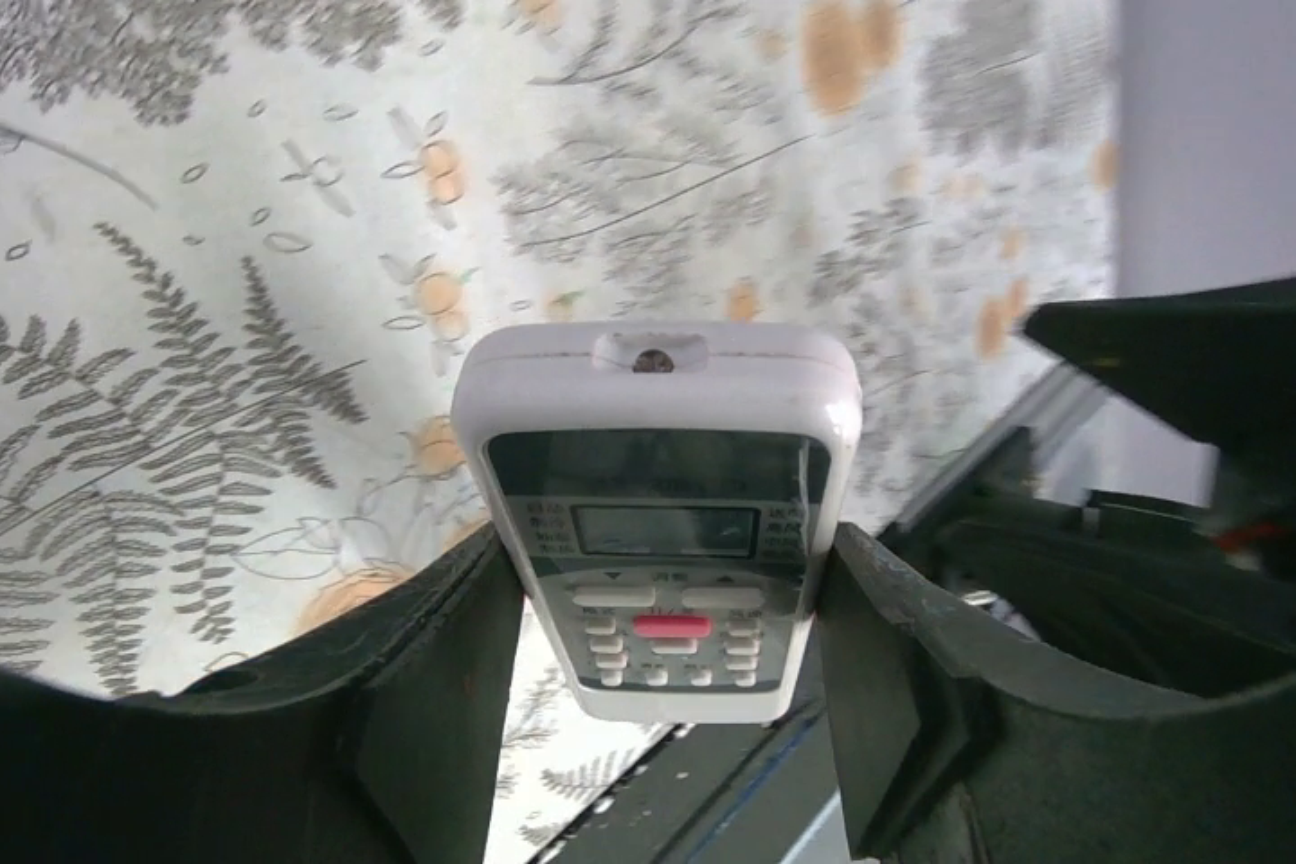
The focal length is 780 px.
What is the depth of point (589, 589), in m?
0.127
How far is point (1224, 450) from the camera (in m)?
0.255
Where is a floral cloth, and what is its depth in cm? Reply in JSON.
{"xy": [265, 189], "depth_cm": 18.3}
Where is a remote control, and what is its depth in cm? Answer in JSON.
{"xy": [657, 436], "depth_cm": 9.6}
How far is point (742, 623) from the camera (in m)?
0.136
